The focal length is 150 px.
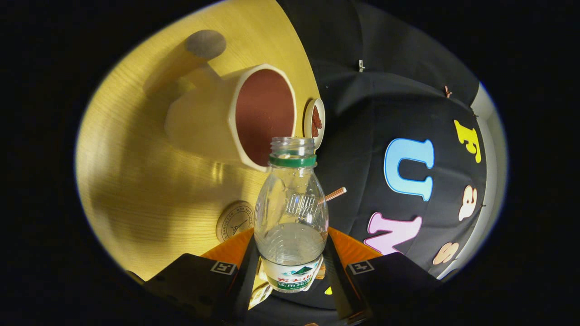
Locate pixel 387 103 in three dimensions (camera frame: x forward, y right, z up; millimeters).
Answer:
(616, 511, 411)

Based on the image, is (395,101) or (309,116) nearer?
(309,116)

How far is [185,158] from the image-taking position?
148 millimetres

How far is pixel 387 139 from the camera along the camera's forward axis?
0.583 m

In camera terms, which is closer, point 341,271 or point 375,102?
point 341,271

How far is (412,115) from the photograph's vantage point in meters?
0.551

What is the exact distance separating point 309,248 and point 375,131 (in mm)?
696

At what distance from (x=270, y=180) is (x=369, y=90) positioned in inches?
35.08

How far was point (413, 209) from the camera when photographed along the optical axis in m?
0.472

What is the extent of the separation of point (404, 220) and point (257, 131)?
692mm

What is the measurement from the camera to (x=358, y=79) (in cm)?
66.6

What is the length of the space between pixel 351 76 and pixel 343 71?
2.35 inches

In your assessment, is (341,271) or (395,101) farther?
(395,101)

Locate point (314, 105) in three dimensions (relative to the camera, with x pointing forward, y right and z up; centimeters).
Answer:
(45.1, 6.9, 24.4)

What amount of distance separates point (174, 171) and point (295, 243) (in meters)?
0.159

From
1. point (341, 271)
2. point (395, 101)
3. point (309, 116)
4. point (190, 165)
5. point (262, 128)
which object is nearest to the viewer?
point (341, 271)

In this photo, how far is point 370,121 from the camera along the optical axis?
2.069ft

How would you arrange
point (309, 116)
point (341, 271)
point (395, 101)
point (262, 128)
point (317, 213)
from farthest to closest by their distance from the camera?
point (395, 101) > point (309, 116) > point (262, 128) > point (317, 213) > point (341, 271)

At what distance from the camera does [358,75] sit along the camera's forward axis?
2.165ft

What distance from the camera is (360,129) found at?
2.100ft

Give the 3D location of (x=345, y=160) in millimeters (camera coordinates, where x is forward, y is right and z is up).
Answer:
(631, 228, 45)

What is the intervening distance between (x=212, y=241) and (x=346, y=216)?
528 mm

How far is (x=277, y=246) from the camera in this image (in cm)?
9.7
